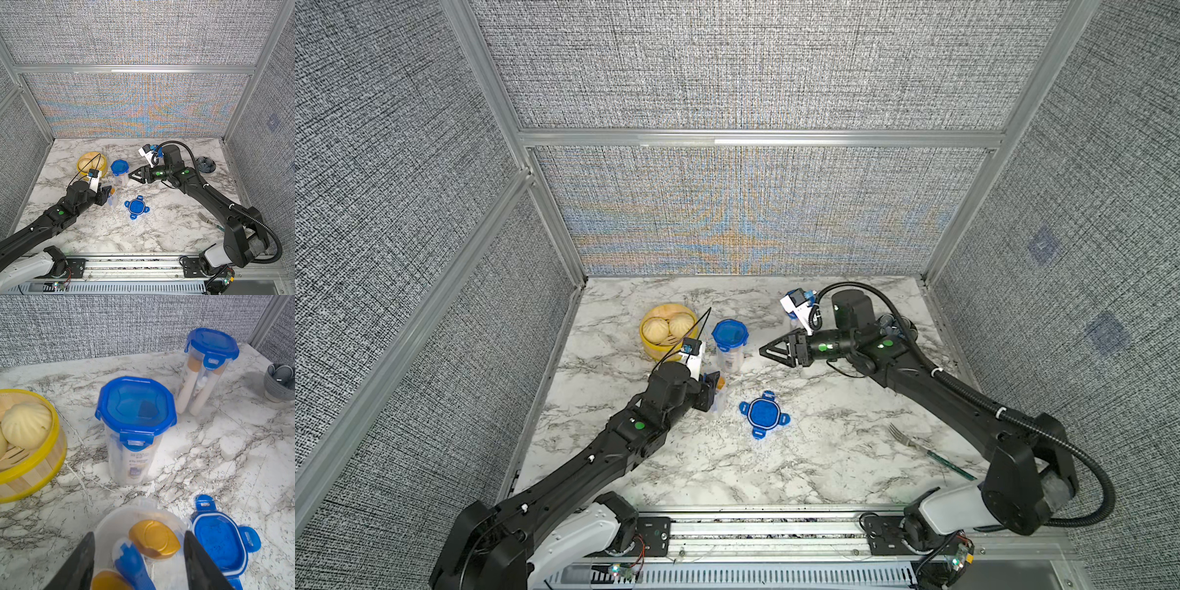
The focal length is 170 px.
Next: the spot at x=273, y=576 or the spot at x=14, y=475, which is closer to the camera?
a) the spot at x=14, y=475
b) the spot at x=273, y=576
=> a
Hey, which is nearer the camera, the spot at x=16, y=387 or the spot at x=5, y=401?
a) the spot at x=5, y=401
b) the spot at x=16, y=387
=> a
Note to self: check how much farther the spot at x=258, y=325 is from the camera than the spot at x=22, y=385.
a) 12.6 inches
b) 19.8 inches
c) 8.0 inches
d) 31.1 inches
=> a
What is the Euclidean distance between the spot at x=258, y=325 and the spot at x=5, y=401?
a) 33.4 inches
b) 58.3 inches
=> a
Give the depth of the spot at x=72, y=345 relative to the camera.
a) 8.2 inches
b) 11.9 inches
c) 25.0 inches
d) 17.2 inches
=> d
